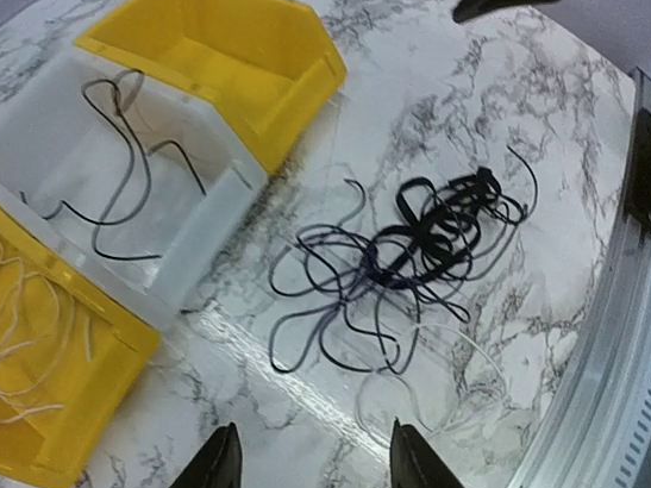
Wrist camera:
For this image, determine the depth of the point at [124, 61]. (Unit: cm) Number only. 22.4
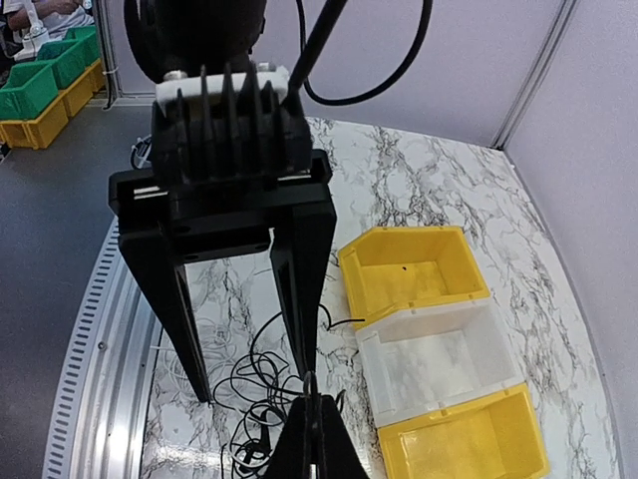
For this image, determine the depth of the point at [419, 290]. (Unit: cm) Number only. 48.5
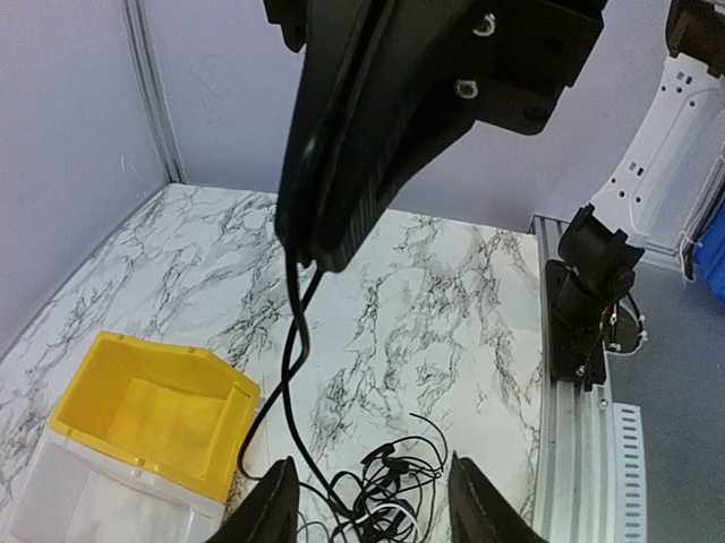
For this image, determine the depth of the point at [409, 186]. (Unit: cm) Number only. 63.1
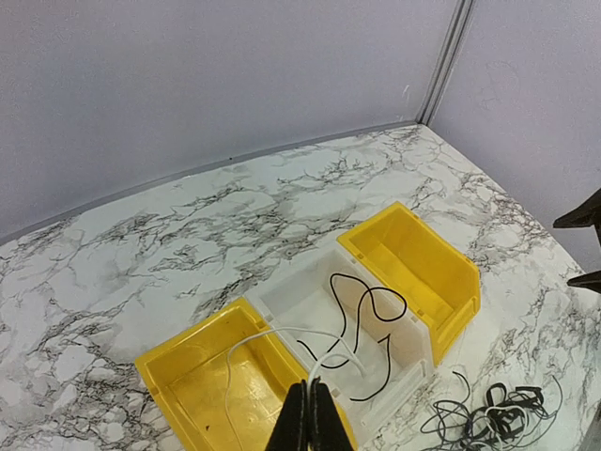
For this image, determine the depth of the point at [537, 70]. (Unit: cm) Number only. 49.4
